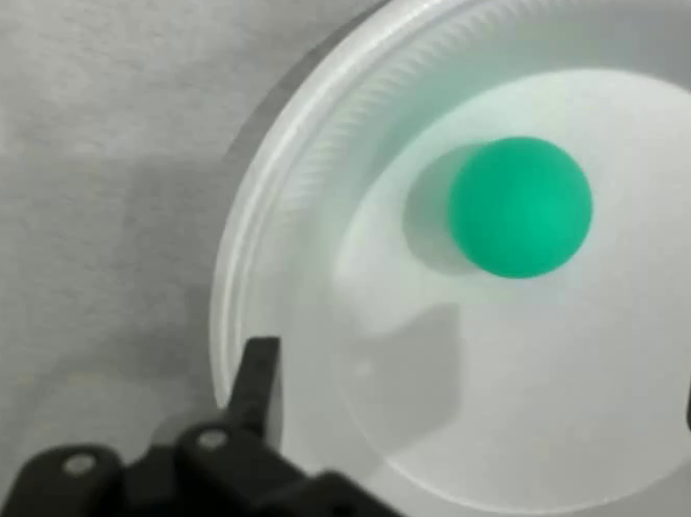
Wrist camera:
- Can you tell whether the green ball is broader than 7.6 cm? Yes or no?
- No
- Need depth of the green ball from the camera.
- 19.9 cm
